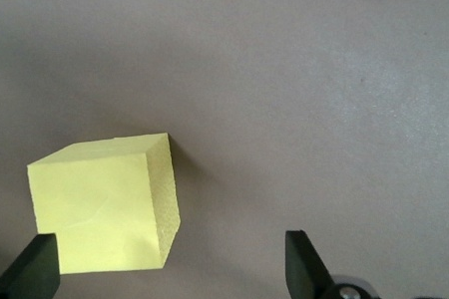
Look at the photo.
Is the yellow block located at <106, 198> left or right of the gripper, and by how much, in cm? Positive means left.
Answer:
3.5
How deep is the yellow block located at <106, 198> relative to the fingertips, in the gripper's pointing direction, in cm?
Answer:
3.2
